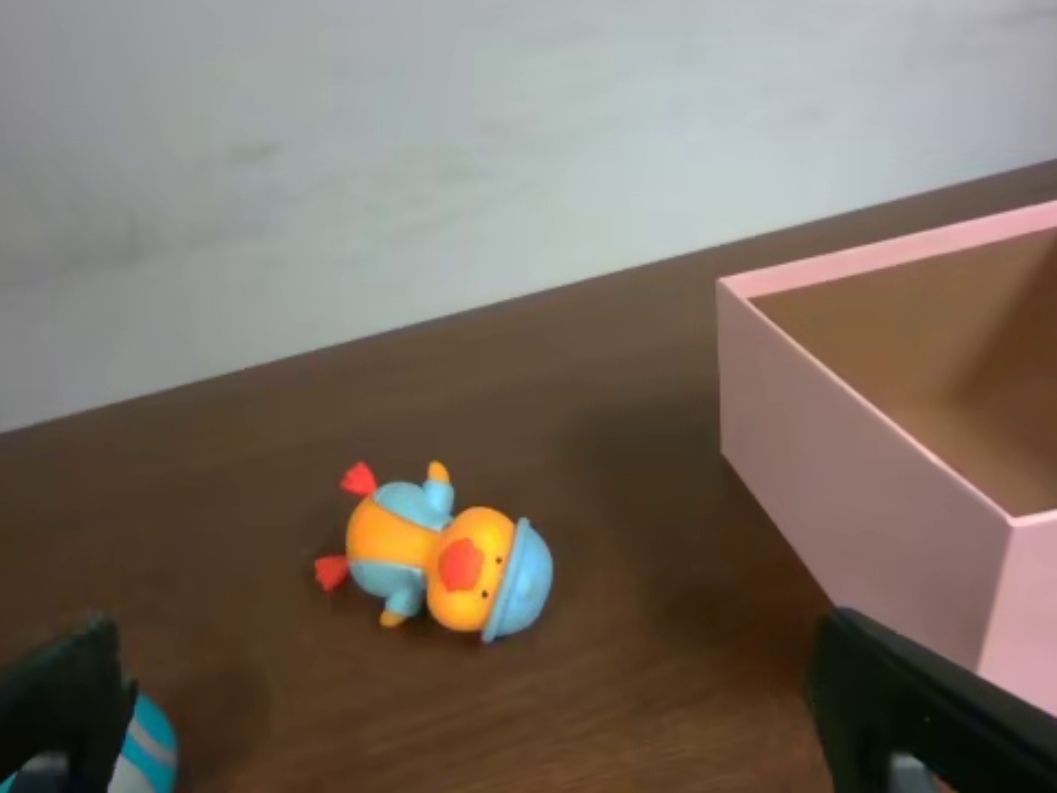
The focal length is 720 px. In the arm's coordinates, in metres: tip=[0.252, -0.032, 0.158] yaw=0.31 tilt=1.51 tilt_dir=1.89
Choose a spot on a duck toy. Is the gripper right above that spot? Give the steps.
Duck toy: pixel (461, 562)
Going straight down, the gripper lands: below the image
Error right in the image: about -0.030 m
Error up in the image: about 0.155 m
Image right, in the arm's axes = (cos(yaw), sin(yaw)) = (cos(0.31), sin(0.31)) = (0.952, 0.305)
Image up, in the arm's axes = (-sin(yaw), cos(yaw)) = (-0.305, 0.952)
Move = error right * image right + error up * image up = -0.030 * (0.952, 0.305) + 0.155 * (-0.305, 0.952) = (-0.076, 0.138) m
Target = tip + move = (0.252, -0.032) + (-0.076, 0.138) = (0.176, 0.106) m
Length of the move = sqrt((-0.076)^2 + 0.138^2) = 0.158 m
Lined up (within 0.02 m)? 0.158 >= 0.02, so no
